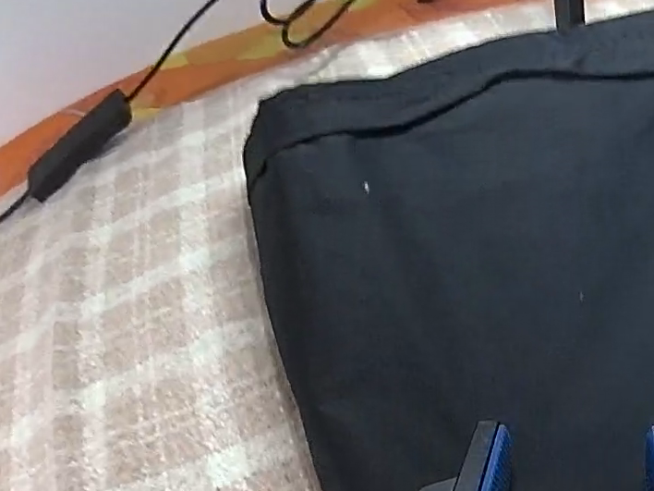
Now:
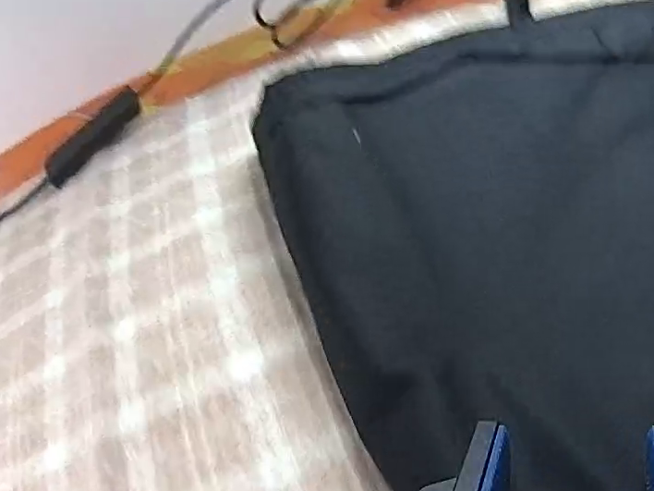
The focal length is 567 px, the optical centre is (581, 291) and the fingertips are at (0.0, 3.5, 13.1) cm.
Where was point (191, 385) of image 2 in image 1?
[163, 478]
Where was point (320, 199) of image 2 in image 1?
[316, 257]
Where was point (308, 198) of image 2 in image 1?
[303, 251]
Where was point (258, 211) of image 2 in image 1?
[247, 256]
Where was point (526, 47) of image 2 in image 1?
[575, 63]
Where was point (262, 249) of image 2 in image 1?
[249, 307]
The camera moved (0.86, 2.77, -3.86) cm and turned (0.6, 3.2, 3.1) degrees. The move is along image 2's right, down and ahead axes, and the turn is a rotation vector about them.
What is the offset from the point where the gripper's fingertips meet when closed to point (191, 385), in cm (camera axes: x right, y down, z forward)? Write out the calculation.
Same point in image 1: (163, 478)
Lens distortion: too large to triangulate
Depth by eye ≈ 14.3 cm
Right of the camera ≈ -12.0 cm
Down from the camera ≈ 2.9 cm
From the fingertips = (right, down, depth) - fingertips = (-12.0, 2.9, 14.3) - (0.0, 3.5, 13.1) = (-12.0, -0.6, 1.2) cm
Is that point where the fingertips would close? no
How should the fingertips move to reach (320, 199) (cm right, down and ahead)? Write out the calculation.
Same point in image 1: (316, 257)
Lens distortion: too large to triangulate
Depth by eye ≈ 17.5 cm
Right of the camera ≈ -8.8 cm
Down from the camera ≈ -3.1 cm
From the fingertips = (right, down, depth) - fingertips = (-8.8, -3.1, 17.5) - (0.0, 3.5, 13.1) = (-8.8, -6.6, 4.4) cm
Is that point where the fingertips would close? no
